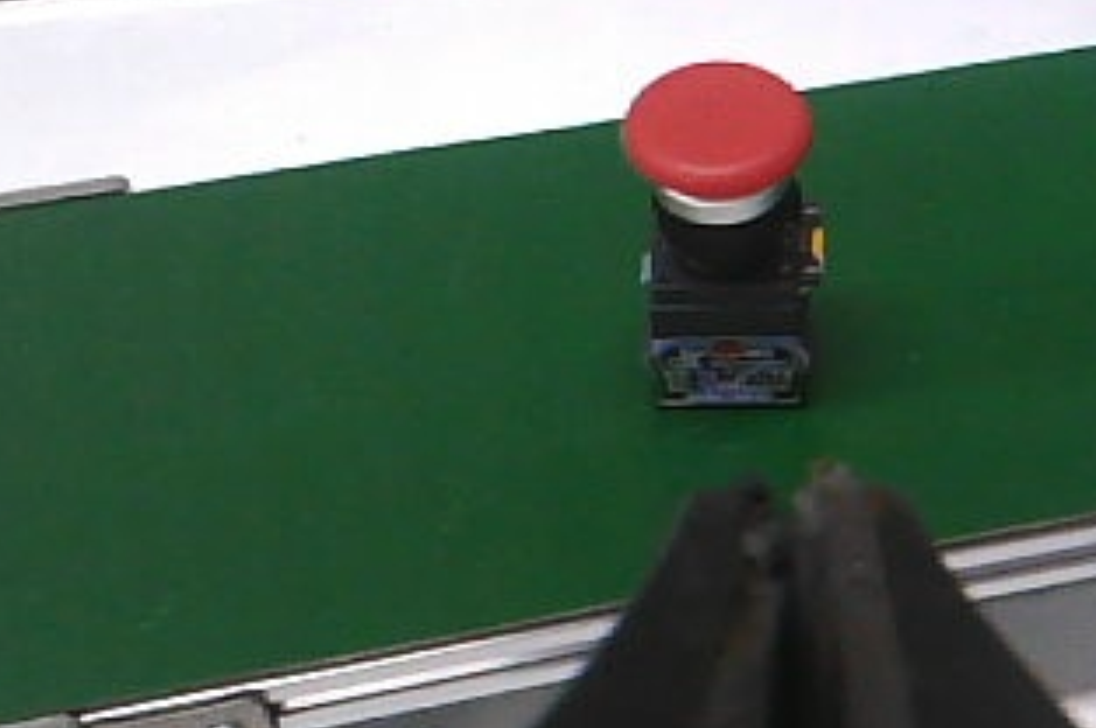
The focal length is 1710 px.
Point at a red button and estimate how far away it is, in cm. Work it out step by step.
Location: (719, 131)
Opposite edges: (625, 131), (810, 131)
Apparent span = 810 - 625 = 185 px
Physical span ≈ 3.6 cm
Distance = focal length × physical span / apparent span = 1710 × 3.6 / 185 = 33.3 cm
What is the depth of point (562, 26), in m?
0.587
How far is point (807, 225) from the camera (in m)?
0.359
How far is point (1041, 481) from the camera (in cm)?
36.4
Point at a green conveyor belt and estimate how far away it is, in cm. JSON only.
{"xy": [134, 446], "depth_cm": 37.6}
